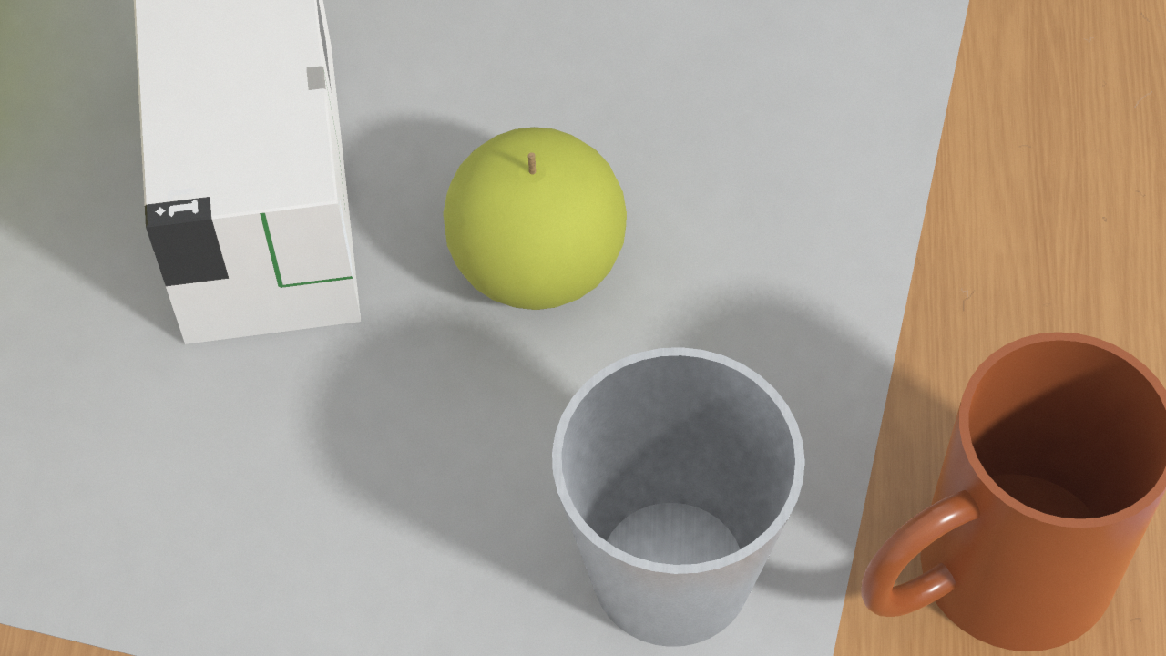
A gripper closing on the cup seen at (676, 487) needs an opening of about 7.8 cm.
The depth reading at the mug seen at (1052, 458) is 77.9 cm.
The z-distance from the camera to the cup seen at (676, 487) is 78.2 cm.
